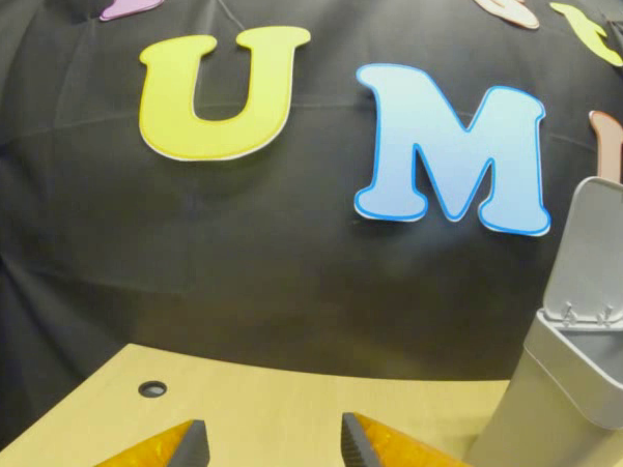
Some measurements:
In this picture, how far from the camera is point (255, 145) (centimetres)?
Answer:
56.4 cm.
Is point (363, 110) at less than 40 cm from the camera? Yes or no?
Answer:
no
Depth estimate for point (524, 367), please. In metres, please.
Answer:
Maybe 0.344 m.
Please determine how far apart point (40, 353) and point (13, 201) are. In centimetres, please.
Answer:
Straight line: 48.5 cm.
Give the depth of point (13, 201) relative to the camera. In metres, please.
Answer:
Around 0.582 m.
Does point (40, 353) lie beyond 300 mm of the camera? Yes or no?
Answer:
yes
